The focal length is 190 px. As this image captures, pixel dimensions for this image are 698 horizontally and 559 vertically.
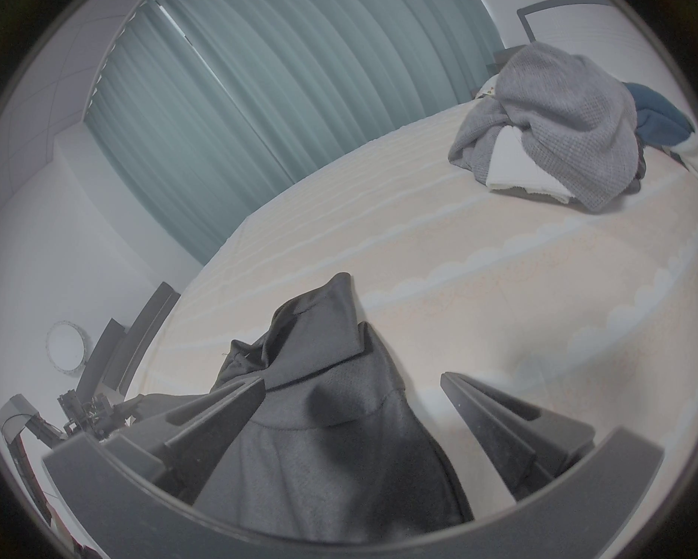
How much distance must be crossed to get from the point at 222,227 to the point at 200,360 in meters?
1.831

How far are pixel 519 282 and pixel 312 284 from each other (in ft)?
0.595

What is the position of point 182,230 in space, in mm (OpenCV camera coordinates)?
(-1822, -539, 1677)

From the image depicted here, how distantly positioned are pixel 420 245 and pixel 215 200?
6.198 feet

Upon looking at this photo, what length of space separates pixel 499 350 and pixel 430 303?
0.051 m

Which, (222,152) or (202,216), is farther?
(202,216)

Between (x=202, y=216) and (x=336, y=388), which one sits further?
(x=202, y=216)

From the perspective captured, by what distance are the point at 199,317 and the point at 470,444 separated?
51.1cm

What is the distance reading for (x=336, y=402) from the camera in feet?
0.335

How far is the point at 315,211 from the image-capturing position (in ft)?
1.289

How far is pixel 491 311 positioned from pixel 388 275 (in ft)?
0.272

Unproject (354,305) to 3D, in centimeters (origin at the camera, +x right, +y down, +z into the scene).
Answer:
(0.4, 2.1, 15.5)

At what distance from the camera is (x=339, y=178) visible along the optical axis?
518 mm

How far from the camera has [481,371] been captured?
0.260ft

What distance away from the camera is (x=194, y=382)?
20.2cm

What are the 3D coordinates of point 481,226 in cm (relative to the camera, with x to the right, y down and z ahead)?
(11.0, -4.4, 13.9)

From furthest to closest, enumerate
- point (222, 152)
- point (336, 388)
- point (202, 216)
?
point (202, 216)
point (222, 152)
point (336, 388)

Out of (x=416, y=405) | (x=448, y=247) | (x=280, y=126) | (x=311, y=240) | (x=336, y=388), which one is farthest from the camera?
(x=280, y=126)

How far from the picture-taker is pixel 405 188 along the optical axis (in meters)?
0.255

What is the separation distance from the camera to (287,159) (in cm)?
116.7

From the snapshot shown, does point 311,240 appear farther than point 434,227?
Yes

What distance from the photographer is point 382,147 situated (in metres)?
0.570

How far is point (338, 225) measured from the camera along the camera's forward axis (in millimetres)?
280
